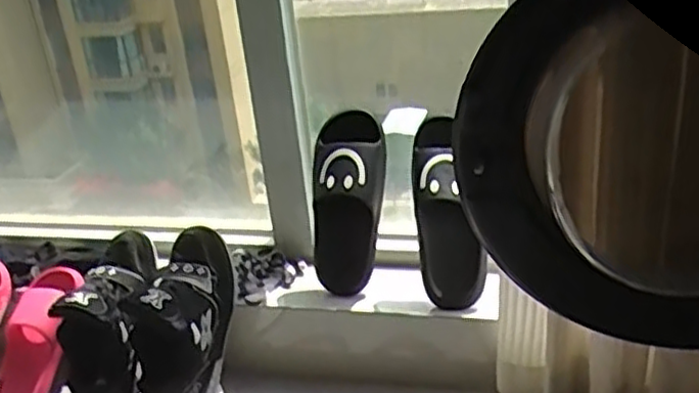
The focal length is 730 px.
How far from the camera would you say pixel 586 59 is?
2.595 ft

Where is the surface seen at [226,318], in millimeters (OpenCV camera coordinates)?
(-170, 168, 1004)

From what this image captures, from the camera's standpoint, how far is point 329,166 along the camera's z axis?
105.5cm

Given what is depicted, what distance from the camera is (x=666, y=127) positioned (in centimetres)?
80.0

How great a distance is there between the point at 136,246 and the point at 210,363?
207 mm

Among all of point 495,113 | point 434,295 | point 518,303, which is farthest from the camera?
point 434,295

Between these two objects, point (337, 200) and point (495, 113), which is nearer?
point (495, 113)

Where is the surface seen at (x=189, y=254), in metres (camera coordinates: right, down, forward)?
(-0.229, 0.083, 1.042)

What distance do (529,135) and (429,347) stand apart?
43.3cm

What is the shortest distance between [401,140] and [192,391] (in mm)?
557

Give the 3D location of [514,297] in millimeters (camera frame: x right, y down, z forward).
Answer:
(210, 128, 927)

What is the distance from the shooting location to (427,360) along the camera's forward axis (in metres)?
1.11

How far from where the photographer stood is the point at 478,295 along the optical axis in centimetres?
102.3

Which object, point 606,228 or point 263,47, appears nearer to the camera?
point 606,228

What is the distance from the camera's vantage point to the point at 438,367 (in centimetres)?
110.9

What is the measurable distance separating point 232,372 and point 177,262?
0.17 meters

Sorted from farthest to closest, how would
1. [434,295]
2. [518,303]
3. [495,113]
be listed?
[434,295]
[518,303]
[495,113]

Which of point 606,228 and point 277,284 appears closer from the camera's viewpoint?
point 606,228

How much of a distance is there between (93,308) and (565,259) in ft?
1.94

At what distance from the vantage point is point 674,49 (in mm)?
772

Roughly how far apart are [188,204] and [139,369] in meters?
0.41

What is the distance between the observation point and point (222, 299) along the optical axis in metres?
1.00

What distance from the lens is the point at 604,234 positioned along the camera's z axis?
858 mm
